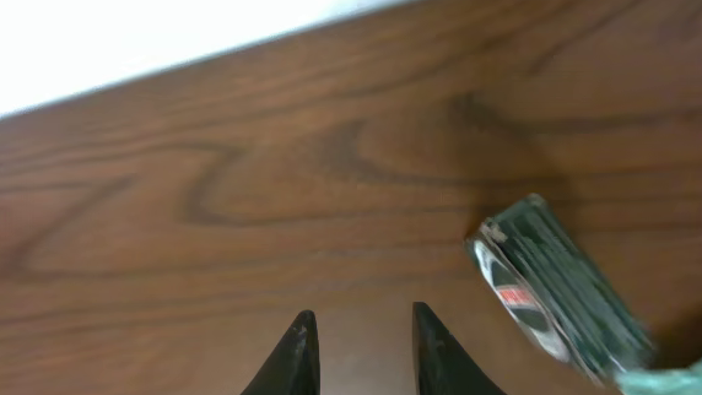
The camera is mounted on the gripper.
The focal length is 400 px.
The estimated distance from the surface at (476, 20) to the tin at (555, 302) is 159 millimeters.
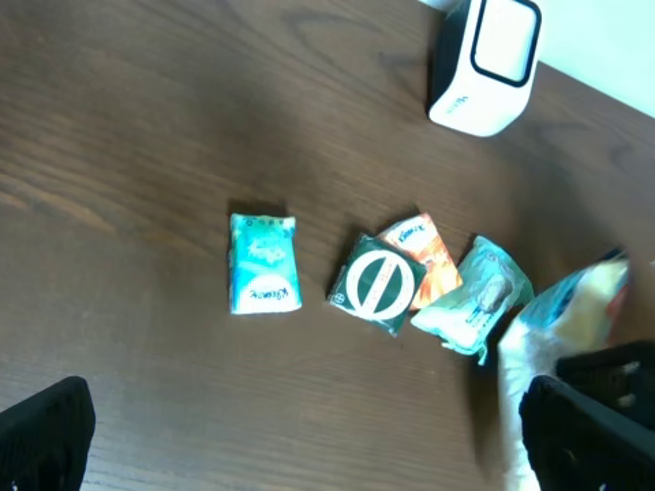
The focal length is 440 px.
The estimated distance from the surface at (646, 326) to the small packets at (382, 278) is 376 millimeters.
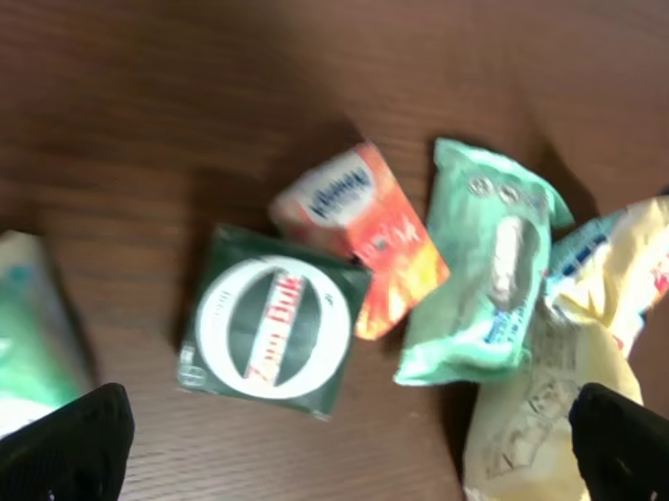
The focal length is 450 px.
The estimated distance from the surface at (159, 479) to the white round label at (269, 323) is 83 millimeters.
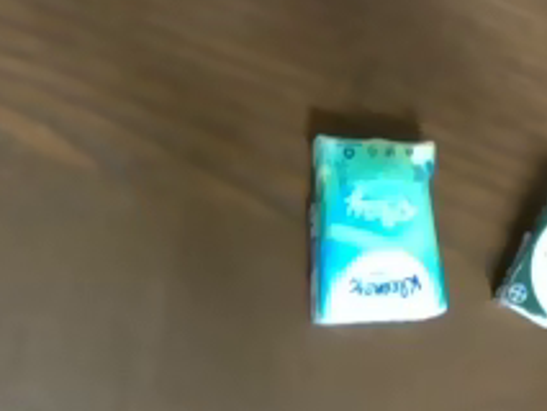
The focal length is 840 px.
The estimated distance from the tissue pack at (376, 229) to the surface at (80, 253) is 115 millimeters.
